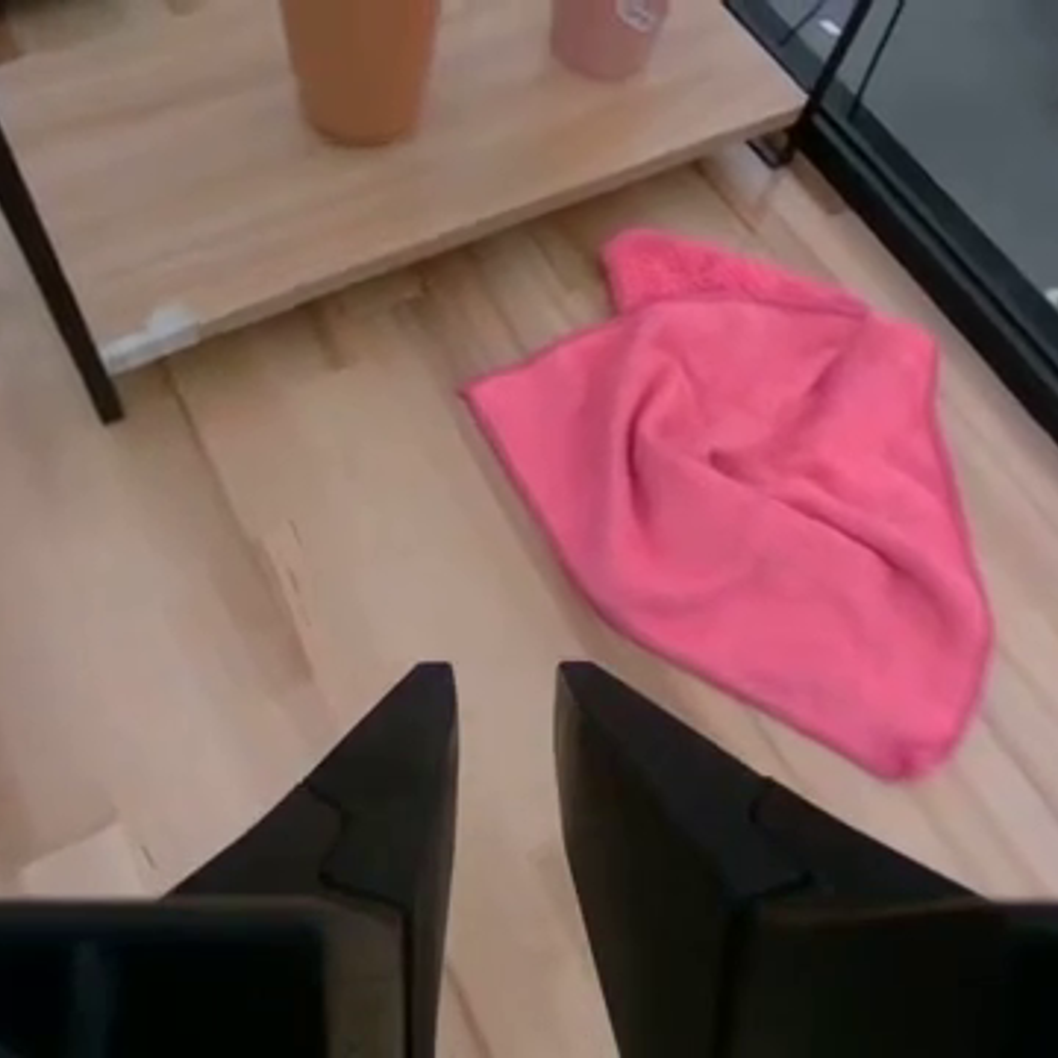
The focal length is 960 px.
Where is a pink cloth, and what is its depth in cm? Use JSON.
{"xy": [718, 442], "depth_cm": 44.3}
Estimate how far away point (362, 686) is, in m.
0.407
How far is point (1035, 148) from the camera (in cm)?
184.2
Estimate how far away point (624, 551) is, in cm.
42.2
